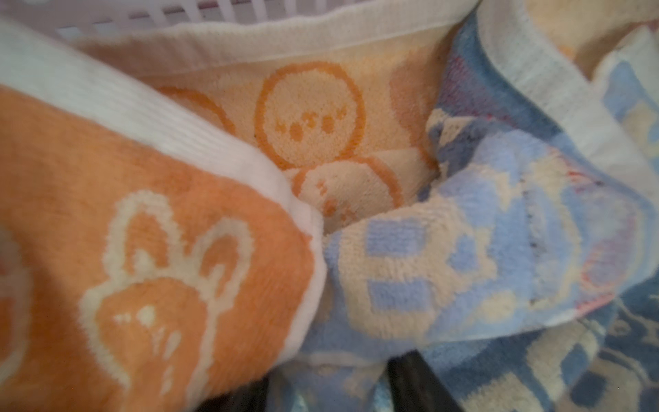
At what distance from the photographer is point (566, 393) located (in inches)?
3.43

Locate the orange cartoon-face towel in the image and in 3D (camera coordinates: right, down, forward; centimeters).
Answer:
(106, 214), at (-5.2, 0.2, 5.5)

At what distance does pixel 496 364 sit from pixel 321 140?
0.110 metres

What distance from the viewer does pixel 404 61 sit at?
0.324 ft

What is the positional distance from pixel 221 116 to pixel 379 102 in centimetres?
6.7

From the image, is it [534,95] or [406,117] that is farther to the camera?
[406,117]

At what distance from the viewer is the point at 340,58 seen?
9.5 cm

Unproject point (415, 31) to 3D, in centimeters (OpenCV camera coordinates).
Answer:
(3.4, -6.4, 9.0)

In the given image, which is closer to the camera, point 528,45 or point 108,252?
point 108,252

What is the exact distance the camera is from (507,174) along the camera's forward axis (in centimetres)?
6.4

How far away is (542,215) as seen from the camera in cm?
6.4

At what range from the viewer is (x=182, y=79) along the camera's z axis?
8.8 centimetres

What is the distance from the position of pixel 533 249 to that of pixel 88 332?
119 millimetres

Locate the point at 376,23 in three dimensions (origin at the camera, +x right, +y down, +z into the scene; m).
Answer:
(0.018, -0.063, 0.085)

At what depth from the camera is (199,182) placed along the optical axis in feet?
0.187

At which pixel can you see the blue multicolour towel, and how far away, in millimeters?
(499, 231), 62 millimeters

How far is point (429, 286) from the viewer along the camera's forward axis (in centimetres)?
6.0

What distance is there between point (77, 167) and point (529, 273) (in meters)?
0.115

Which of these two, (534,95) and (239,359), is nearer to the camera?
(239,359)
